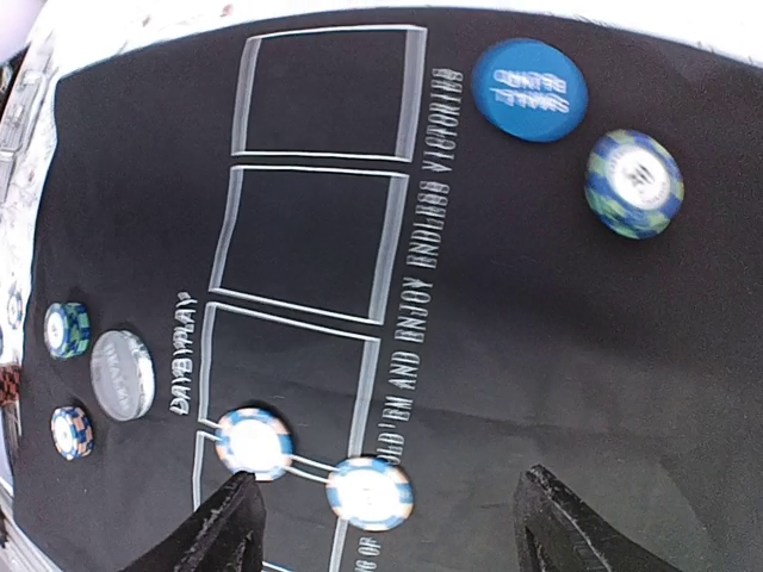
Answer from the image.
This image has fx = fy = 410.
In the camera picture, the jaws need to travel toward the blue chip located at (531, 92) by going up.
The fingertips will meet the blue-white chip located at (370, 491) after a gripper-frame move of 0.8 cm to the left, 7.9 cm down and 5.7 cm forward.
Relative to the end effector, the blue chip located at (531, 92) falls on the right.
